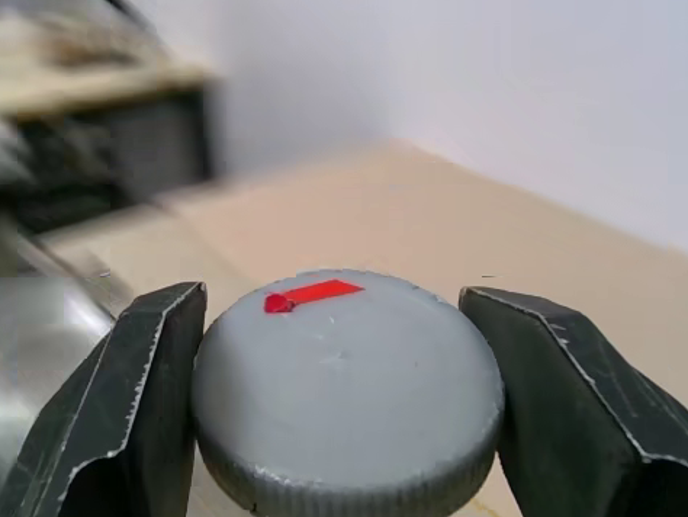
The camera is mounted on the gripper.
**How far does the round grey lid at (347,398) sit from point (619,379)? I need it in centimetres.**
It's about 3.3 cm.

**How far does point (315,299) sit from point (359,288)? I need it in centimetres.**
It's about 0.8 cm.

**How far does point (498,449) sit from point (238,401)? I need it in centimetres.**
It's about 4.0 cm.

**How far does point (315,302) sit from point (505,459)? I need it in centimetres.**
It's about 3.8 cm.

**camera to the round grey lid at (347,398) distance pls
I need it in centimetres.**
It's roughly 8.0 cm from the lens.

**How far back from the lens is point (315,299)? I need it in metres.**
Around 0.098 m.

